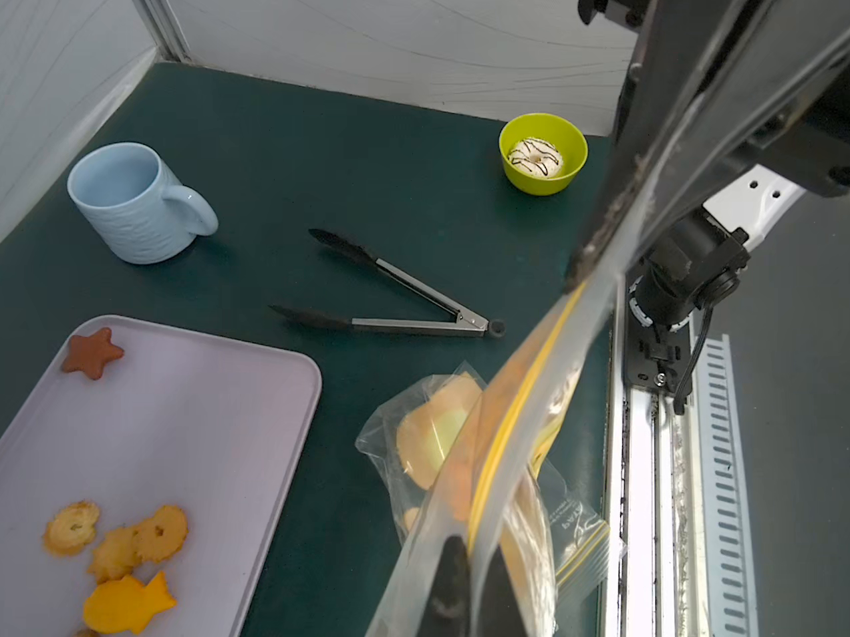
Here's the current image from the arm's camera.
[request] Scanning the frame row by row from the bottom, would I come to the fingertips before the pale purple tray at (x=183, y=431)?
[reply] Yes.
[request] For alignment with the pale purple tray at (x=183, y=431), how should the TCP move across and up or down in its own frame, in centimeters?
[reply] The in-plane displacement from the gripper axis to the pale purple tray at (x=183, y=431) amounts to 27.2 cm left and 20.3 cm down.
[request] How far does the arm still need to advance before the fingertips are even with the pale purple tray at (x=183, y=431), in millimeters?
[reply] That'd be 273 mm.
